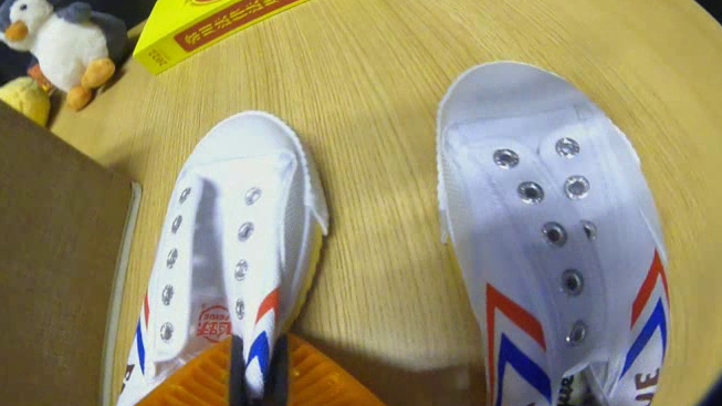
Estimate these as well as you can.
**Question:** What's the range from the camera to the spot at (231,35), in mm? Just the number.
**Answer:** 316

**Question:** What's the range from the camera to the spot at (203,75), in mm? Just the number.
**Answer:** 296

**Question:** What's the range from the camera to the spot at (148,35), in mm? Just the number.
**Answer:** 306

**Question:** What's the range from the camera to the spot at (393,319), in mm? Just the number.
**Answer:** 152

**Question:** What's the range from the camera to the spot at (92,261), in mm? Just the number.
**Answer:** 187

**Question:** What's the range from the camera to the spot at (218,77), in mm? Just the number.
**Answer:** 285

